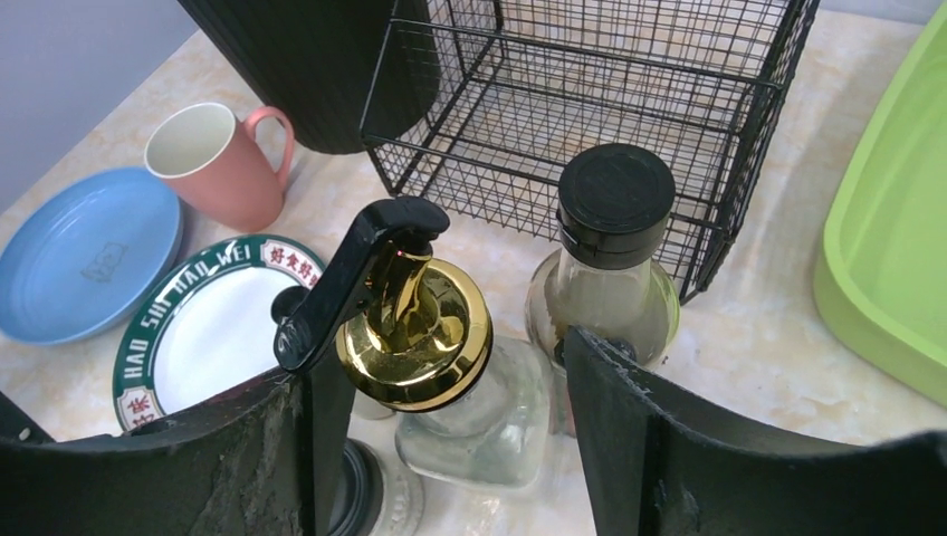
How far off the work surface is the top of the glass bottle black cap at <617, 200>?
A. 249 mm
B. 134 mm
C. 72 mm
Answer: A
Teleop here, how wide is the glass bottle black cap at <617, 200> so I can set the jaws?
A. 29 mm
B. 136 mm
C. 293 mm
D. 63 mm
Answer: A
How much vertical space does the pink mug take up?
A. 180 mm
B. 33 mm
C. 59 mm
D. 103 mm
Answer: D
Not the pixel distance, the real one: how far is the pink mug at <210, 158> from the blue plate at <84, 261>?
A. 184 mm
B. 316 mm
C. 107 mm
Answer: A
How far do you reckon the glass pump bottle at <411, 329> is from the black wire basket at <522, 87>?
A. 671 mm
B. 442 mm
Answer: B
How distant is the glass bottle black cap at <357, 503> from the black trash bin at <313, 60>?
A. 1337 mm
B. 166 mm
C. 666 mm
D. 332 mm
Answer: D
